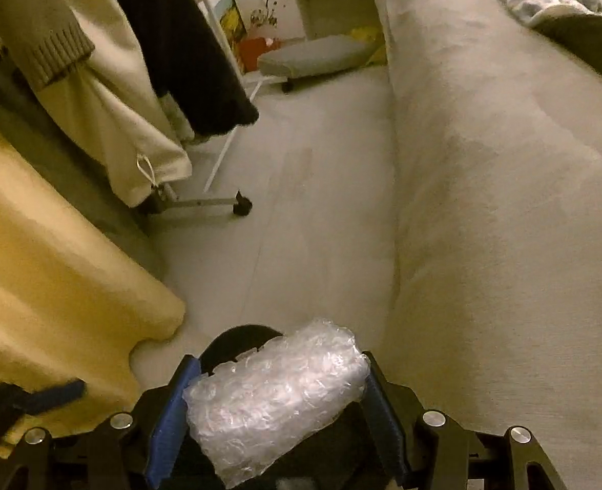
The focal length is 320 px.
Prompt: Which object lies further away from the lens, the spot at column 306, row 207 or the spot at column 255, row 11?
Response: The spot at column 255, row 11.

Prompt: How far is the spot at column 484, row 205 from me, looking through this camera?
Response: Roughly 17.8 centimetres.

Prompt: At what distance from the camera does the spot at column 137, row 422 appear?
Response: Roughly 6.5 centimetres.

